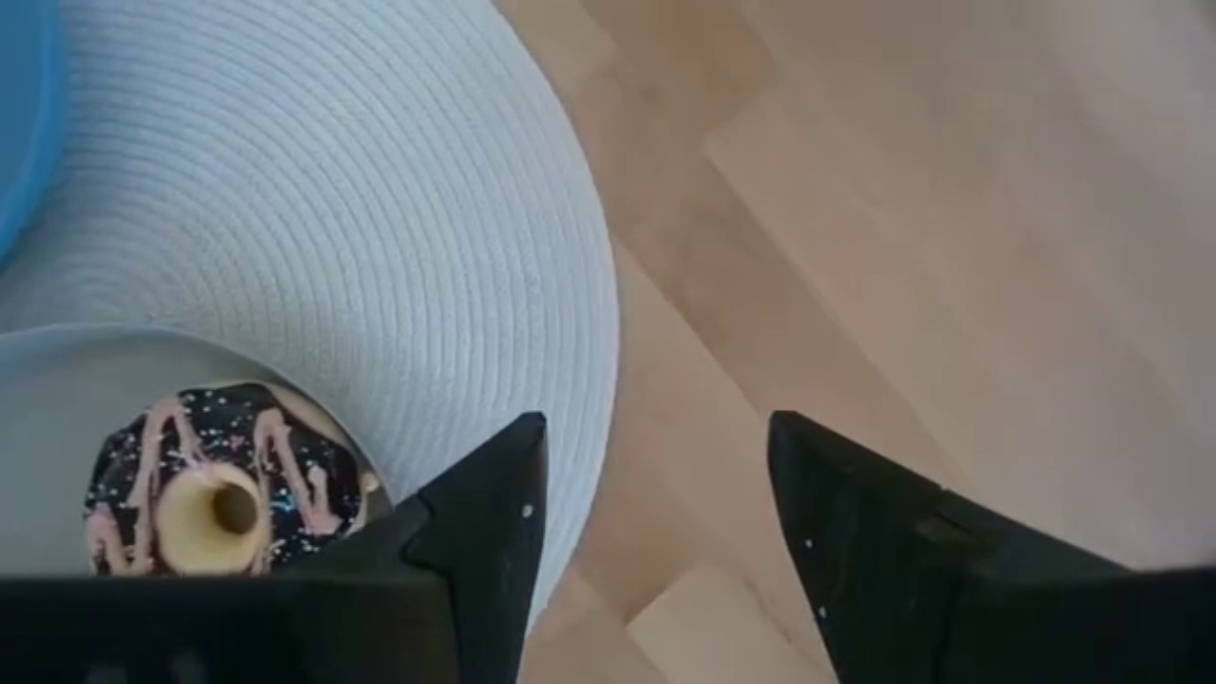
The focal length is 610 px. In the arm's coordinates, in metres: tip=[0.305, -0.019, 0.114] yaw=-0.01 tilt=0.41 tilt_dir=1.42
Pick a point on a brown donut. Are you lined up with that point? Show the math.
Brown donut: at (213, 498)
Spot straight below the gripper: (619, 406)
Error right in the image: about -0.130 m
Error up in the image: about -0.027 m
Image right, in the arm's axes = (cos(yaw), sin(yaw)) = (cos(-0.01), sin(-0.01)) = (1.000, -0.010)
Image up, in the arm's axes = (-sin(yaw), cos(yaw)) = (0.010, 1.000)
Move = error right * image right + error up * image up = -0.130 * (1.000, -0.010) + (-0.027) * (0.010, 1.000) = (-0.130, -0.026) m
Target = tip + move = (0.305, -0.019) + (-0.130, -0.026) = (0.175, -0.045) m
Length of the move = sqrt((-0.130)^2 + (-0.026)^2) = 0.133 m
Lined up (within 0.02 m)? 0.133 >= 0.02, so no
